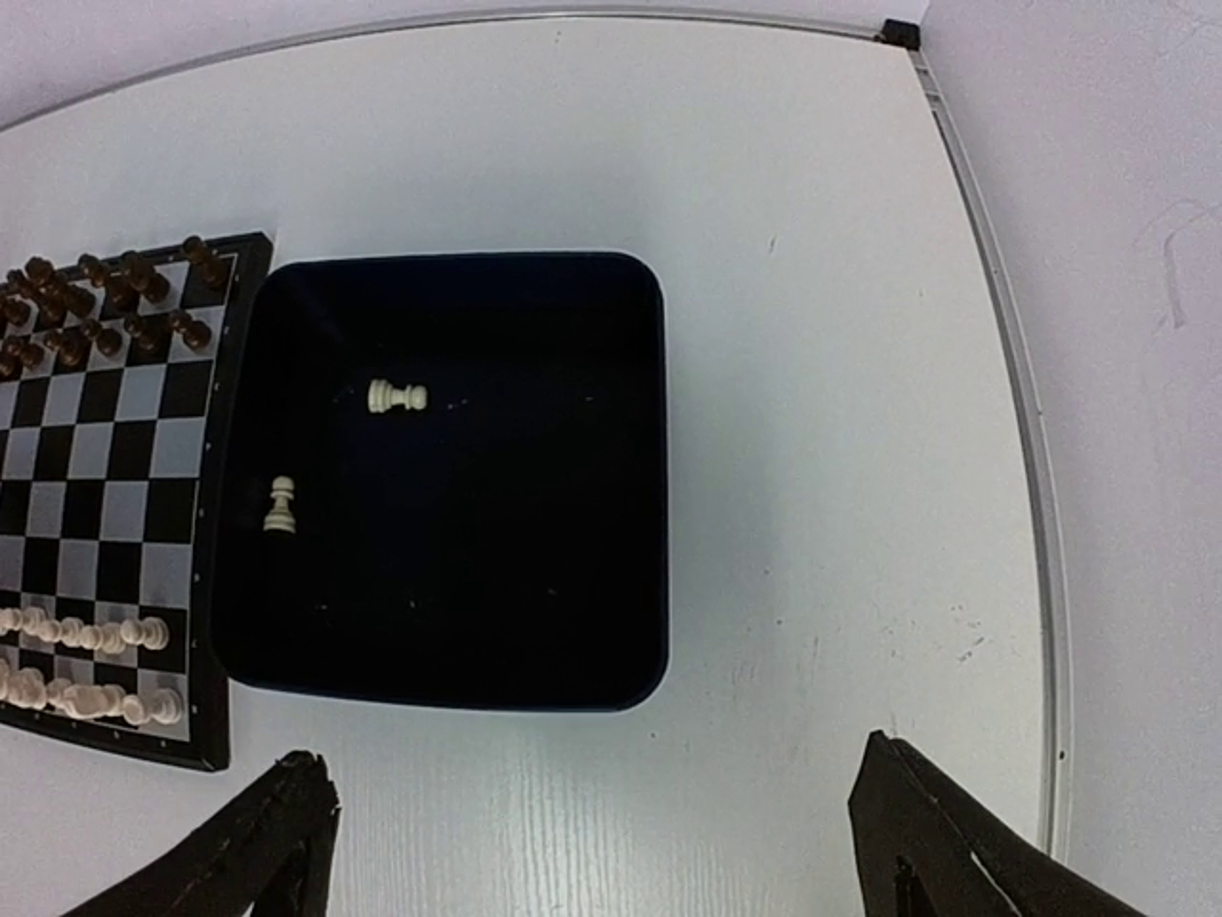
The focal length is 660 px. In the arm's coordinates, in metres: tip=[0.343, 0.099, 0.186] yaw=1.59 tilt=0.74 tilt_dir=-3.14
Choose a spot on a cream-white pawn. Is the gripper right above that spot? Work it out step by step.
Cream-white pawn: at (384, 396)
Going straight down, the gripper lands at: (591, 708)
Gap right in the picture ~ -0.094 m
Gap up in the picture ~ 0.136 m
Picture right, in the arm's axes = (cos(yaw), sin(yaw)) = (cos(1.59), sin(1.59)) = (-0.019, 1.000)
Picture up, in the arm's axes = (-sin(yaw), cos(yaw)) = (-1.000, -0.019)
Move = gap right * picture right + gap up * picture up = -0.094 * (-0.019, 1.000) + 0.136 * (-1.000, -0.019) = (-0.134, -0.097) m
Goal = tip + move = (0.343, 0.099) + (-0.134, -0.097) = (0.209, 0.002) m
Distance to move = sqrt((-0.134)**2 + (-0.097)**2) = 0.165 m
Lined up (within 0.02 m)? 0.165 >= 0.02, so no
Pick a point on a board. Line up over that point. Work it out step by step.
Board: at (111, 440)
Going straight down, the gripper lands at: (591, 708)
Gap right in the picture ~ -0.257 m
Gap up in the picture ~ 0.118 m
Picture right, in the arm's axes = (cos(yaw), sin(yaw)) = (cos(1.59), sin(1.59)) = (-0.019, 1.000)
Picture up, in the arm's axes = (-sin(yaw), cos(yaw)) = (-1.000, -0.019)
Move = gap right * picture right + gap up * picture up = -0.257 * (-0.019, 1.000) + 0.118 * (-1.000, -0.019) = (-0.113, -0.259) m
Goal = tip + move = (0.343, 0.099) + (-0.113, -0.259) = (0.230, -0.160) m
Distance to move = sqrt((-0.113)**2 + (-0.259)**2) = 0.283 m
Lined up to begin with (within 0.02 m)? 0.283 >= 0.02, so no
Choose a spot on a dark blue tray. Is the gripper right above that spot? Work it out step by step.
Dark blue tray: at (472, 562)
Going straight down, the gripper lands at: (591, 708)
Gap right in the picture ~ -0.052 m
Gap up in the picture ~ 0.060 m
Picture right, in the arm's axes = (cos(yaw), sin(yaw)) = (cos(1.59), sin(1.59)) = (-0.019, 1.000)
Picture up, in the arm's axes = (-sin(yaw), cos(yaw)) = (-1.000, -0.019)
Move = gap right * picture right + gap up * picture up = -0.052 * (-0.019, 1.000) + 0.060 * (-1.000, -0.019) = (-0.059, -0.053) m
Goal = tip + move = (0.343, 0.099) + (-0.059, -0.053) = (0.284, 0.046) m
Distance to move = sqrt((-0.059)**2 + (-0.053)**2) = 0.079 m
Lined up (within 0.02 m)? 0.079 >= 0.02, so no
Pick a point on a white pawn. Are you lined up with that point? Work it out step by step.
White pawn: at (277, 520)
Going straight down, the gripper lands at: (591, 708)
Gap right in the picture ~ -0.144 m
Gap up in the picture ~ 0.076 m
Picture right, in the arm's axes = (cos(yaw), sin(yaw)) = (cos(1.59), sin(1.59)) = (-0.019, 1.000)
Picture up, in the arm's axes = (-sin(yaw), cos(yaw)) = (-1.000, -0.019)
Move = gap right * picture right + gap up * picture up = -0.144 * (-0.019, 1.000) + 0.076 * (-1.000, -0.019) = (-0.073, -0.145) m
Goal = tip + move = (0.343, 0.099) + (-0.073, -0.145) = (0.270, -0.046) m
Distance to move = sqrt((-0.073)**2 + (-0.145)**2) = 0.162 m
Lined up (within 0.02 m)? 0.162 >= 0.02, so no
